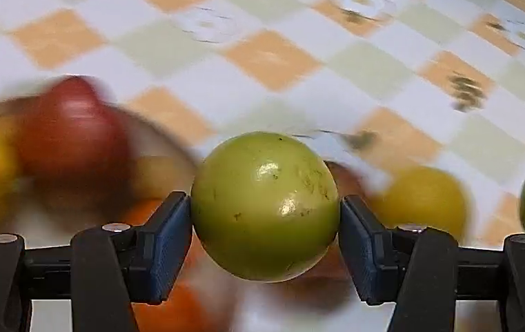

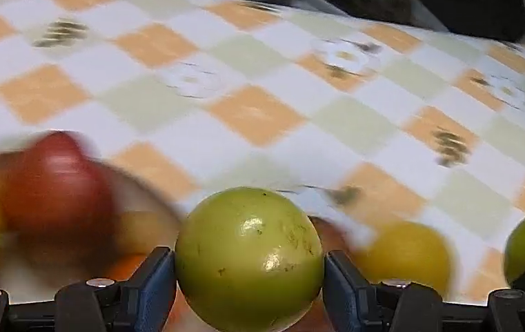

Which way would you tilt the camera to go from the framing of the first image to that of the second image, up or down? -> up
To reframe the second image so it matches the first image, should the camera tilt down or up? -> down
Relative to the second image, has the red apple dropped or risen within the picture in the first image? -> risen
